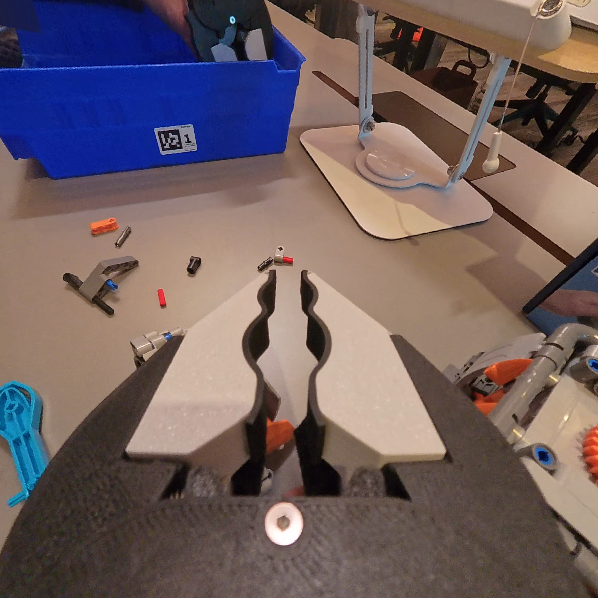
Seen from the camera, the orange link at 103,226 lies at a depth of 11.4 inches.
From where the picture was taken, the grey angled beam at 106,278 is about 9.7 inches away.
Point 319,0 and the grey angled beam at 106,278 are 115.1 inches apart.
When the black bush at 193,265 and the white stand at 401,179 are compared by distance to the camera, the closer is the black bush.
